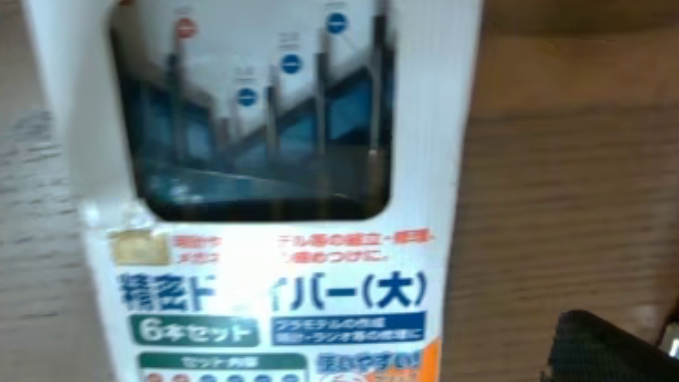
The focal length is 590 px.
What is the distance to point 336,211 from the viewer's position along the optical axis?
0.12 m

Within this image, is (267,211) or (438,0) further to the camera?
(267,211)

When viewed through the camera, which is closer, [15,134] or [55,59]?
[55,59]

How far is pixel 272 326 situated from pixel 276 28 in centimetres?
6.2

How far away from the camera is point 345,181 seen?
11.4 cm

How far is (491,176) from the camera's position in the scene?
5.55 inches

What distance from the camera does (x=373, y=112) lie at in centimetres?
11.5

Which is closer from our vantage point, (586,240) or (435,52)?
(435,52)

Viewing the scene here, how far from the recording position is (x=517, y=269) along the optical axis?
156 mm

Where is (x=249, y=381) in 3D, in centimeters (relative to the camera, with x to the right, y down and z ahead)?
(-2.1, 4.3, 13.7)

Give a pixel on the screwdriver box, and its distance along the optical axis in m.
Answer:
[250, 147], 0.113 m

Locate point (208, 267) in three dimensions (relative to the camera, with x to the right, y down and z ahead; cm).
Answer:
(-2.7, 1.5, 11.9)

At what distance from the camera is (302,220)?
11.6cm

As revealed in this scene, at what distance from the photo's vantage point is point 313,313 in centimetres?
12.7

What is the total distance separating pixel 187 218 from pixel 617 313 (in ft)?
0.38

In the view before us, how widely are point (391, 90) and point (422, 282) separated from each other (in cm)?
4.1

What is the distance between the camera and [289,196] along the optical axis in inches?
4.52

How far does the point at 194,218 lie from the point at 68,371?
8.2 centimetres
